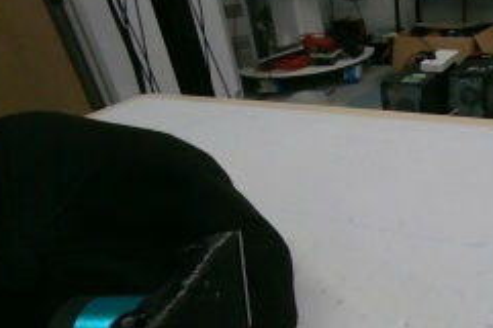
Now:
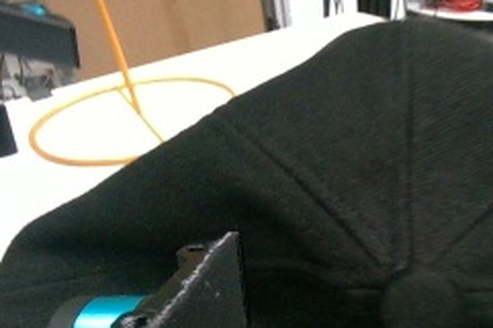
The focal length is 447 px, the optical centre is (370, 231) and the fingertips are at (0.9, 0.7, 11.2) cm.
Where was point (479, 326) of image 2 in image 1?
[63, 273]
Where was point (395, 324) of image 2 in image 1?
out of view
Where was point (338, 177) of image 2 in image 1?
out of view
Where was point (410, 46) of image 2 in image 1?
[8, 129]
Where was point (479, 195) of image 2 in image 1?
[56, 203]
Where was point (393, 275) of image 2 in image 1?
out of view
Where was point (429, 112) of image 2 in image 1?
[20, 165]
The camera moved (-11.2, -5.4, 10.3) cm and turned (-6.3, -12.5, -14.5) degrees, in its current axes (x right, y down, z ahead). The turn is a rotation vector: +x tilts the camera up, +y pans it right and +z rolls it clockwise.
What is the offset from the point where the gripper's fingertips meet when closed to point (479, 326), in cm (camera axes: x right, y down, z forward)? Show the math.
In image 1: (63, 273)
Lens distortion: small
Without the rotation = (63, 273) rotated by (6.3, 12.5, 14.5) degrees = (193, 164)
Disparity in x = 193 - 479 = -286 px
Pixels from centre = 193 - 370 = -177 px
Depth = (focal length * move right - pixels from centre * move ahead) / disparity = (447 * (-11.2) - (-177) * 10.3) / (-286) = (-5006.4 - (-1823.1)) / (-286) = -3183.3 / (-286) = 11.1 cm
Right of the camera = (x - centre x) * depth / focal length = (479 - 370) * 11.1 / 447 = 2.7 cm
Down from the camera = (y - centre y) * depth / focal length = (326 - 231) * 11.1 / 447 = 2.4 cm
Offset = (right, down, depth) - fingertips = (2.7, 2.4, 11.1) - (0.9, 0.7, 11.2) = (1.8, 1.7, -0.1) cm
Is that point where the fingertips would close? maybe
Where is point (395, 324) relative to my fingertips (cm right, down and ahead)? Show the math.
In image 1: out of view, so can't triangulate
Depth by eye: about 10.7 cm
Right of the camera = (x - centre x) * depth / focal length = (395 - 370) * 10.7 / 447 = 0.6 cm
Down from the camera = (y - centre y) * depth / focal length = (324 - 231) * 10.7 / 447 = 2.2 cm
Offset = (right, down, depth) - fingertips = (0.6, 2.2, 10.7) - (0.9, 0.7, 11.2) = (-0.3, 1.5, -0.5) cm
Is that point where the fingertips would close? maybe
